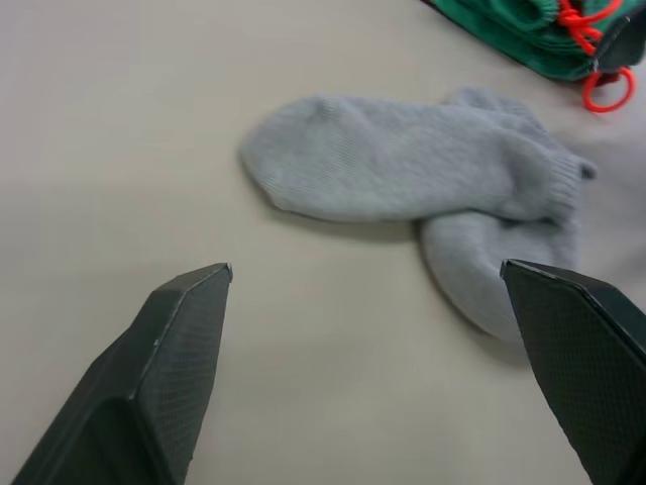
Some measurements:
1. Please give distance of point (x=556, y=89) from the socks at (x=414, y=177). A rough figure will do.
roughly 229 mm
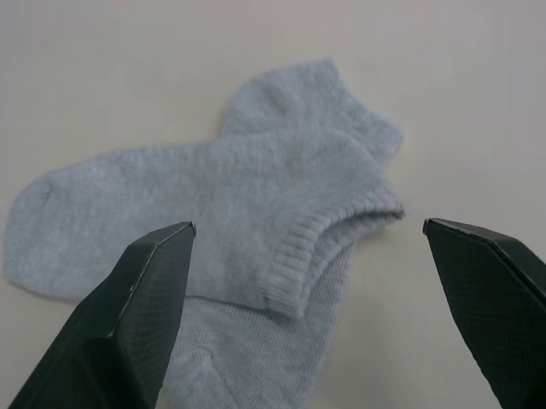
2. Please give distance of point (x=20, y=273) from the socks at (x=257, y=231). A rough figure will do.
roughly 107 mm
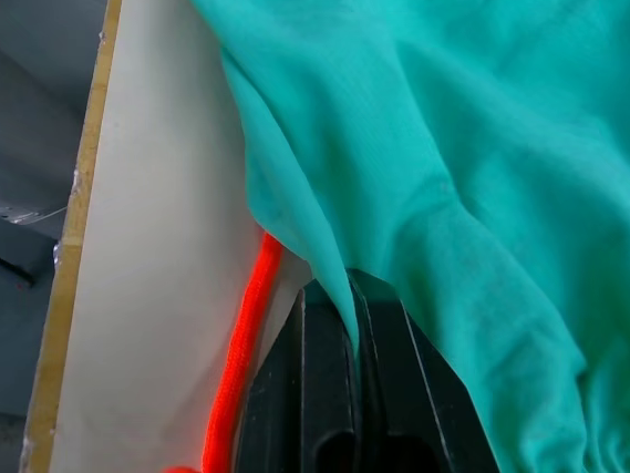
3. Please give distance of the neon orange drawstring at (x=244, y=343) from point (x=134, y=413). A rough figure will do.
roughly 29 mm
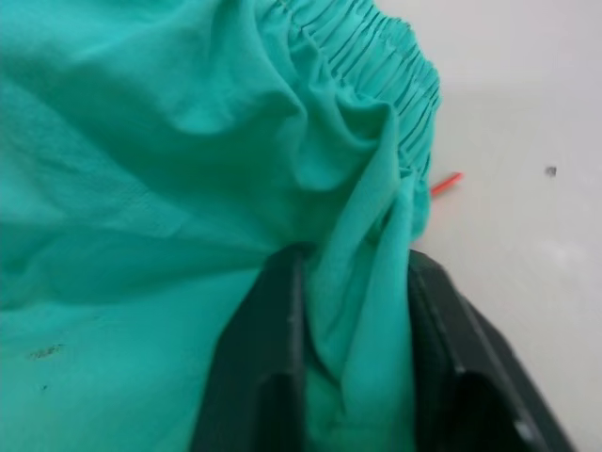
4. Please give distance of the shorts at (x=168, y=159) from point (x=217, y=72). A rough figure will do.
roughly 22 mm
